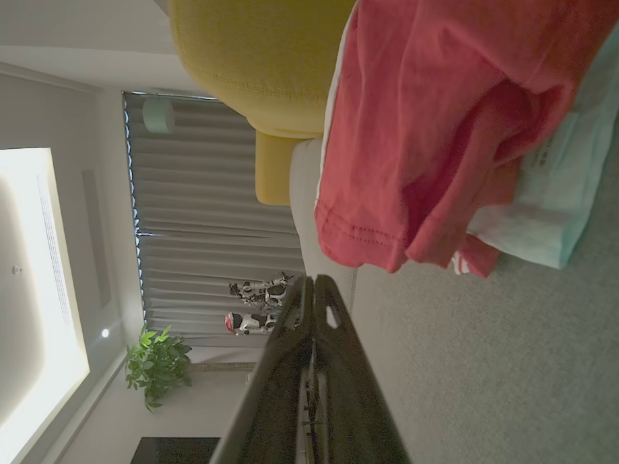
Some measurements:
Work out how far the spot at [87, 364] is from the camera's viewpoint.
The spot at [87, 364] sits about 331.7cm away.
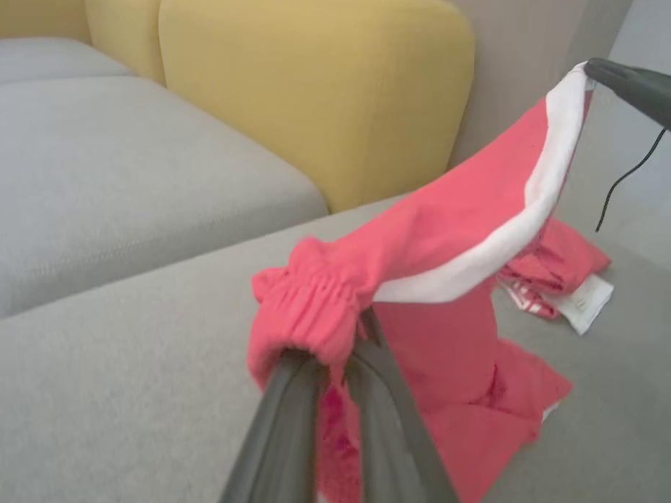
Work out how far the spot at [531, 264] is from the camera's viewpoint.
The spot at [531, 264] sits about 40.6cm away.
